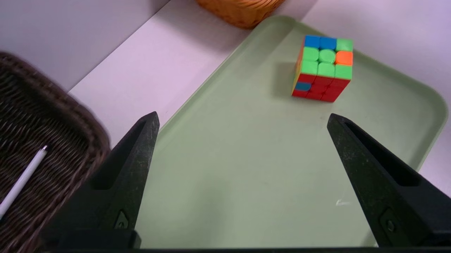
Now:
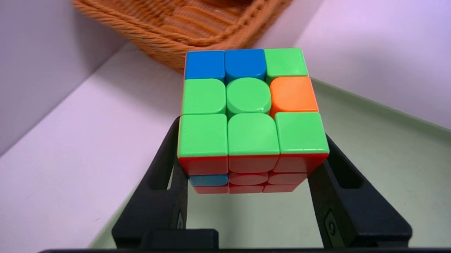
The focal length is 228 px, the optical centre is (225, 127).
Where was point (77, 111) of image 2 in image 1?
[145, 42]
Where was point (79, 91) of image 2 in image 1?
[144, 27]
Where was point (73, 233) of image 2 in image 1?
hidden
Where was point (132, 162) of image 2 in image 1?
[188, 79]
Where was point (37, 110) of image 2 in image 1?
[117, 38]
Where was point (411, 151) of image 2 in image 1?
[379, 87]
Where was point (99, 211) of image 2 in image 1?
[167, 107]
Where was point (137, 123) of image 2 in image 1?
[191, 53]
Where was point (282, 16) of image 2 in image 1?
out of view
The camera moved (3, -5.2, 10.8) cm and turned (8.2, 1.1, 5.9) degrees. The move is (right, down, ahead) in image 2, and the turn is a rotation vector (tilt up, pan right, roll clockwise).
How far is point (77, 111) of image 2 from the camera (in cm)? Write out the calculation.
Same point in image 1: (145, 42)
Lens distortion: small
With the camera's turn undone = (145, 42) rotated by (-8.2, -1.1, -5.9) degrees = (137, 85)
Shift in x = 137 - 77 = 60 px
Pixels from centre = 137 - 225 = -88 px
Depth = (focal length · move right - pixels from centre · move ahead) / shift = (228 · 3 - (-88) · 10.8) / 60 = (684 - (-950.4)) / 60 = 1634.4 / 60 = 27.2 cm
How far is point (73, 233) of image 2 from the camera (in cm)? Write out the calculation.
Same point in image 1: hidden, so can't triangulate
Depth ≈ 20.2 cm
